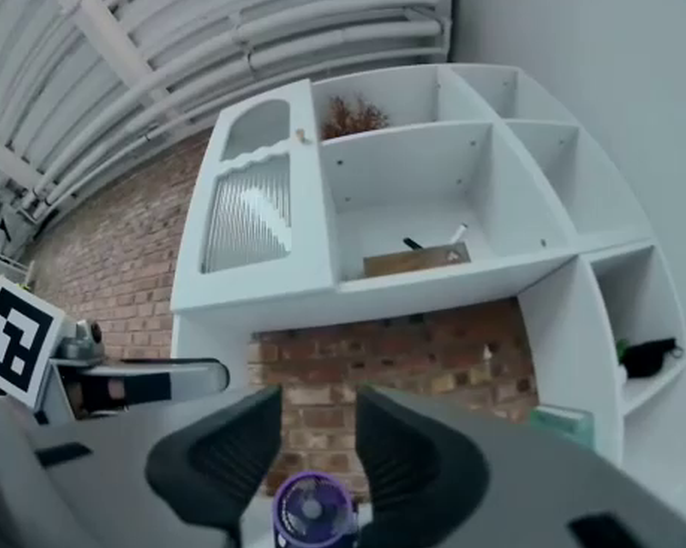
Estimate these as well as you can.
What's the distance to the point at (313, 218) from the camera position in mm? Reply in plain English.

Roughly 347 mm from the viewpoint.

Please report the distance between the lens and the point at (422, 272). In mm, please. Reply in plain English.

Close to 311 mm.

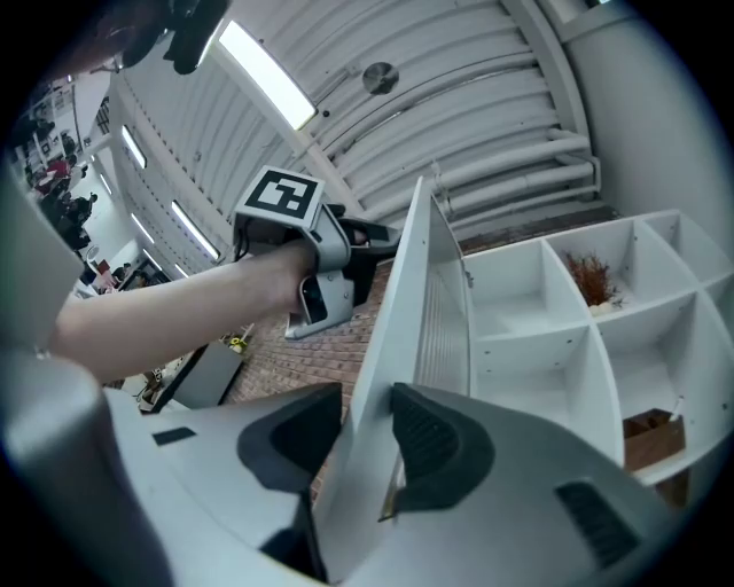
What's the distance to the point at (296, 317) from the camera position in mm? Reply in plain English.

Roughly 167 mm from the viewpoint.

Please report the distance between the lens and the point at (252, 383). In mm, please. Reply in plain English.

Close to 1365 mm.

